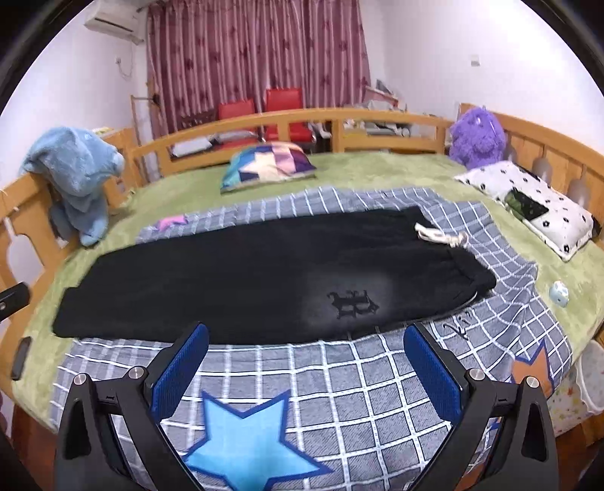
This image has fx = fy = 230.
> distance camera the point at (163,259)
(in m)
0.457 meters.
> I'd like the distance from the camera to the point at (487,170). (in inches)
30.3 inches.
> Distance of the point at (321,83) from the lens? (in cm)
193.1 centimeters.
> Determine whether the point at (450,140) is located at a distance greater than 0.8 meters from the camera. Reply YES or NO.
YES.
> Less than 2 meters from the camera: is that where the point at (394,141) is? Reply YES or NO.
YES.
